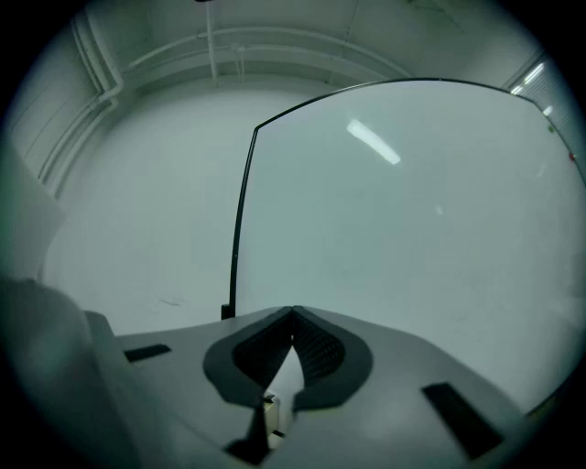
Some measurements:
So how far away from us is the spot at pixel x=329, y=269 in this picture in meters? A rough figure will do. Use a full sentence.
Looking through the camera, the spot at pixel x=329, y=269 is about 0.20 m away.
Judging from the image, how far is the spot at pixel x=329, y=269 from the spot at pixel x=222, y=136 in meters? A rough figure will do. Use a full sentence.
Between the spot at pixel x=329, y=269 and the spot at pixel x=222, y=136, the distance is 0.79 m.
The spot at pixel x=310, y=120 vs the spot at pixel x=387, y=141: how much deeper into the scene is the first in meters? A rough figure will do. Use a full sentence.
The extra depth of the spot at pixel x=310, y=120 over the spot at pixel x=387, y=141 is 0.10 m.
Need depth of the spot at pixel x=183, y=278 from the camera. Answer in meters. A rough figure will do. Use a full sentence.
The spot at pixel x=183, y=278 appears at a camera distance of 0.45 m.
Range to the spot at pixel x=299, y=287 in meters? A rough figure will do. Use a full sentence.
In camera coordinates, the spot at pixel x=299, y=287 has a depth of 0.21 m.
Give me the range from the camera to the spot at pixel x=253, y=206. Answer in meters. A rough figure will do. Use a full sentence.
The spot at pixel x=253, y=206 sits 0.30 m from the camera.
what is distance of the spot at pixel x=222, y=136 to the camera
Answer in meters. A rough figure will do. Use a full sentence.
The spot at pixel x=222, y=136 is at a depth of 0.57 m.
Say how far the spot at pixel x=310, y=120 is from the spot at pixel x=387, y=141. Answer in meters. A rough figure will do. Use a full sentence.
The spot at pixel x=310, y=120 and the spot at pixel x=387, y=141 are 0.20 m apart.
